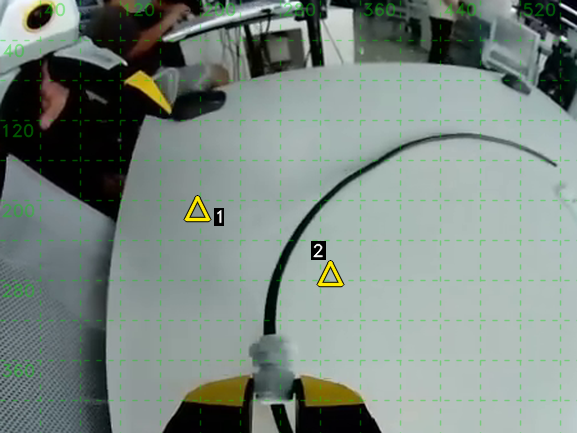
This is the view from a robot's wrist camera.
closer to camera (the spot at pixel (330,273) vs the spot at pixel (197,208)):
the spot at pixel (330,273)
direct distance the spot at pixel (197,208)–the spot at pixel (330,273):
5.9 inches
